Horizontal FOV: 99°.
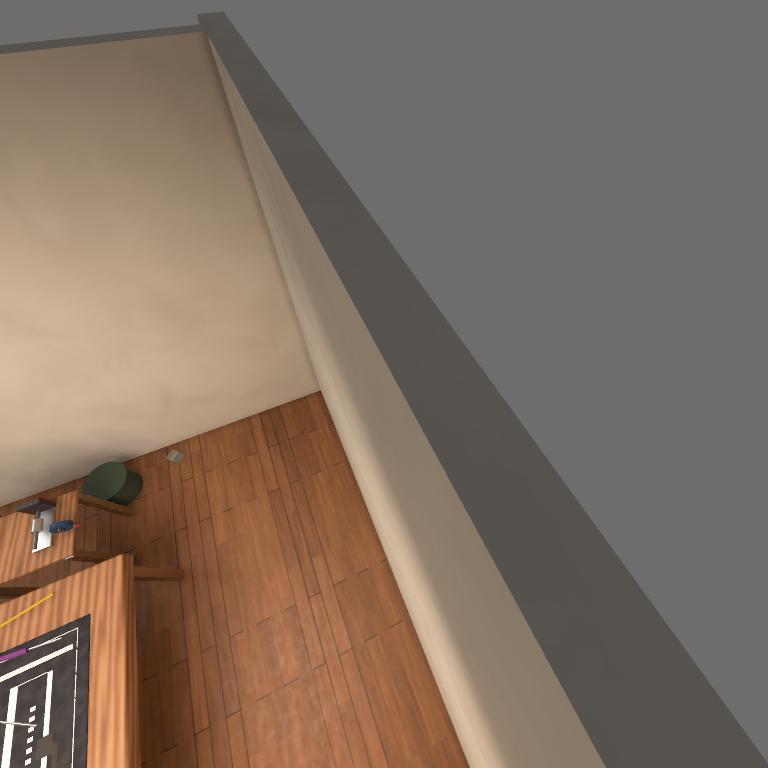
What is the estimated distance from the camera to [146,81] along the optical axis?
1.149 meters

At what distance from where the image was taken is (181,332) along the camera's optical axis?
6.600ft

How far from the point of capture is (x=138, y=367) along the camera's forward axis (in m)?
2.086

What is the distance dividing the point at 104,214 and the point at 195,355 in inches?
37.95

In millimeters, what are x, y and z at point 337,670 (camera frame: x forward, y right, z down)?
(2073, -295, 1815)

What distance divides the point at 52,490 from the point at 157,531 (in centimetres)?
101.1

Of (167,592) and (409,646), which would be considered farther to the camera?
(167,592)

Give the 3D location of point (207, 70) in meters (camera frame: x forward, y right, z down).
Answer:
(1.188, -0.641, -1.138)

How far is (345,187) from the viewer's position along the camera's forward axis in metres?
0.593

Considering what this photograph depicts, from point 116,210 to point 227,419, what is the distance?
73.26 inches

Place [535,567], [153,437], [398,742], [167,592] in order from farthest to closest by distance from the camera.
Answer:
[153,437] → [167,592] → [398,742] → [535,567]

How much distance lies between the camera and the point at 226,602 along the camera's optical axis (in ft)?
7.418

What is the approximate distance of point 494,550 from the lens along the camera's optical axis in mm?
284

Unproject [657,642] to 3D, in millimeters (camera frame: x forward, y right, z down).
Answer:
(251, 210, 198)

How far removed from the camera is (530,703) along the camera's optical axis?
1.065 feet

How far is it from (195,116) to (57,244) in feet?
2.683

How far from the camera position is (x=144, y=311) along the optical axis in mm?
1809

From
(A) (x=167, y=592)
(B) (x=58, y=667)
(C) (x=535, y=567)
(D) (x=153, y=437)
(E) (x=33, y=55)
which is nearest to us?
(C) (x=535, y=567)

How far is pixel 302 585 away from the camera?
2314mm

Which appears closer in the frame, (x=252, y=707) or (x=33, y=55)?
(x=33, y=55)

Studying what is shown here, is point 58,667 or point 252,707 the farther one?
point 252,707

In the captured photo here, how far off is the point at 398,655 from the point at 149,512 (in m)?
2.123

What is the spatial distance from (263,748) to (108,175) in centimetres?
302.3
